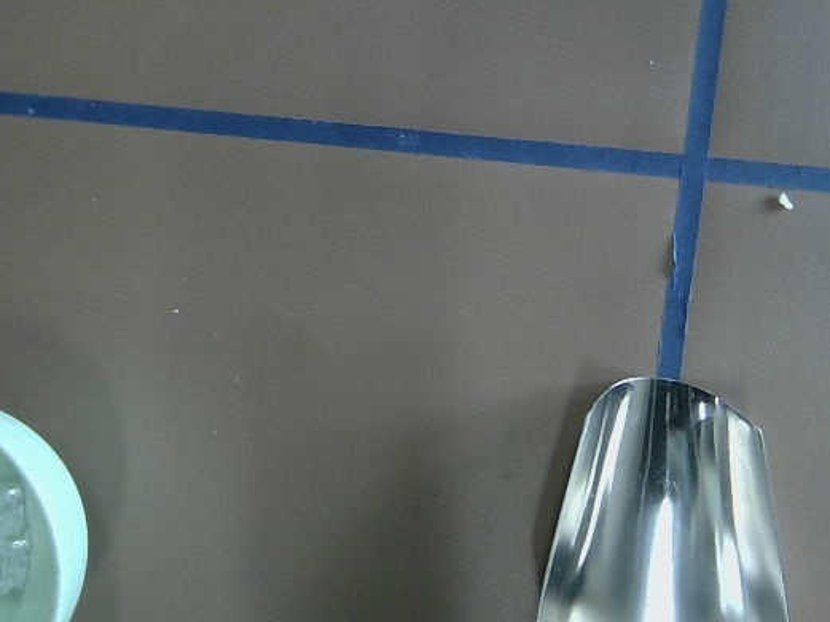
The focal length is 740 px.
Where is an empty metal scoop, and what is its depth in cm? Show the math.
Location: (663, 547)
Edges: (556, 525), (776, 525)
Size in the image = 776 - 556 = 220 px
True size: about 9.0 cm
Depth = focal length * true size / size in the image = 740 * 9.0 / 220 = 30.3 cm
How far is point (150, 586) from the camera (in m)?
0.331
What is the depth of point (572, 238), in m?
0.313
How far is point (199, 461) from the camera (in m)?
0.327
